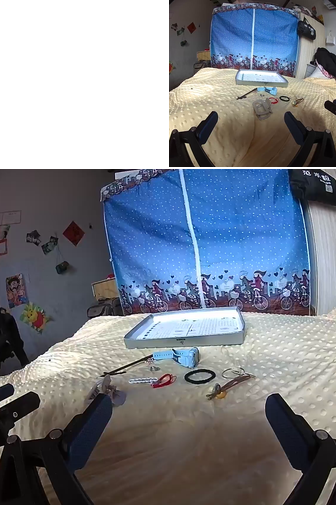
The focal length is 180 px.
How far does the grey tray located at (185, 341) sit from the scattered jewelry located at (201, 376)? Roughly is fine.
16 cm

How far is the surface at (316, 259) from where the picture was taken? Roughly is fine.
85 cm

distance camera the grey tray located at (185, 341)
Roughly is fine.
48 cm

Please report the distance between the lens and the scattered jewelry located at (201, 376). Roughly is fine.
34 cm

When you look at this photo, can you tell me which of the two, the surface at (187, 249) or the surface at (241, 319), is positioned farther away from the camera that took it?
The surface at (187, 249)

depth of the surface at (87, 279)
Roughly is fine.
260 cm

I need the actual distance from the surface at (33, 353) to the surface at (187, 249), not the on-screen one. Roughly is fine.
209 cm

